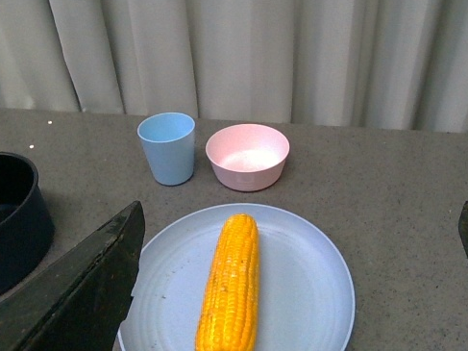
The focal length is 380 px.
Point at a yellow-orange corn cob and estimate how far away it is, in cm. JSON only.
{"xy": [229, 284], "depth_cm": 34.5}
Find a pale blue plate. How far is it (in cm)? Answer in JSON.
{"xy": [315, 275], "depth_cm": 40.5}
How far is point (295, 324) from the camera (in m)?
0.359
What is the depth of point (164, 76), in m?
0.679
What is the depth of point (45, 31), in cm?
65.5
